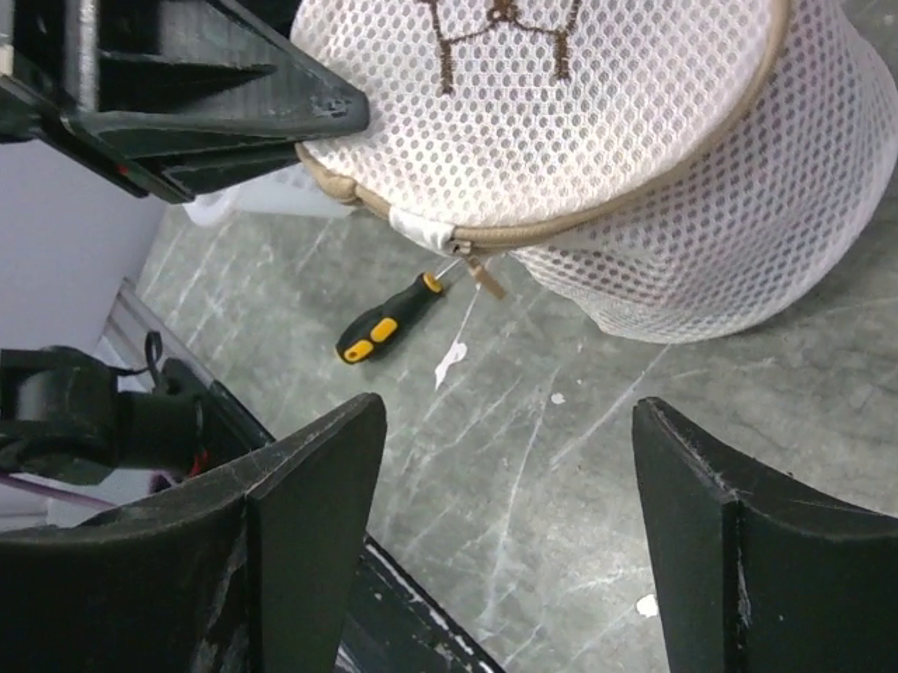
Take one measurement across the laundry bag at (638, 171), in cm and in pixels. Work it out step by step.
Physical span ~ 20.3 cm
Edge pixels: (310, 171), (890, 171)
Span in the image = 890 - 310 = 580 px
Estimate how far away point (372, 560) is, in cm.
37.2
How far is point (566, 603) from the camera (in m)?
0.291
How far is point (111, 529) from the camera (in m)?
0.067
